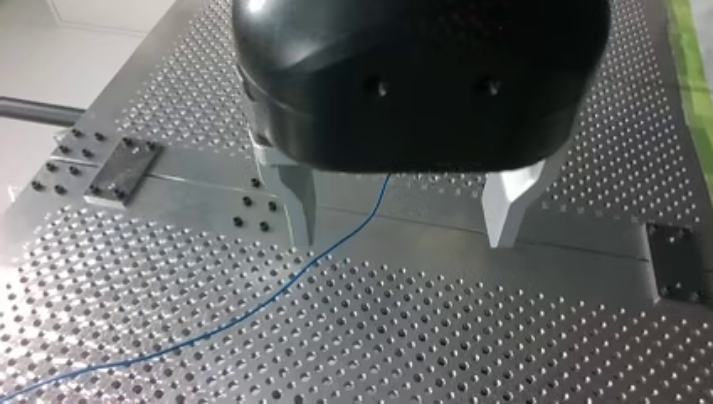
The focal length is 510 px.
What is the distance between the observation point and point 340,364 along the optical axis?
1.534 ft

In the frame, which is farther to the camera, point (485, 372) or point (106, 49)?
point (106, 49)

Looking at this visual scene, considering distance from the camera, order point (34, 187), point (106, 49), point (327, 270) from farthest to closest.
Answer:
point (106, 49), point (34, 187), point (327, 270)

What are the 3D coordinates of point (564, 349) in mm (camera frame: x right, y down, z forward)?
(190, 124, 483)

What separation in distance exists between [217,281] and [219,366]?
0.293ft

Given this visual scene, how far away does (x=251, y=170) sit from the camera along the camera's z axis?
0.61 meters

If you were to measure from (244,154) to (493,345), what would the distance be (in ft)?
1.20

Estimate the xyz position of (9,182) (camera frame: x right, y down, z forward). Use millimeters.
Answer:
(-1076, -108, 1560)

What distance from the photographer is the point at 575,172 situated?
0.63 meters

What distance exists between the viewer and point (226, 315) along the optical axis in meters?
0.50

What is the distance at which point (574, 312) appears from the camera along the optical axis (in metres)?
0.51

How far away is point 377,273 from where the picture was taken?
0.53 meters

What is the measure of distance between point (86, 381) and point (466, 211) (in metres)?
0.41

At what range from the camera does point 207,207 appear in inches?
22.71

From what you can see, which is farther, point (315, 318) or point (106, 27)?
point (106, 27)

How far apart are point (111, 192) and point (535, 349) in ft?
1.57

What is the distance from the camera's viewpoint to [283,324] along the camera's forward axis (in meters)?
0.49
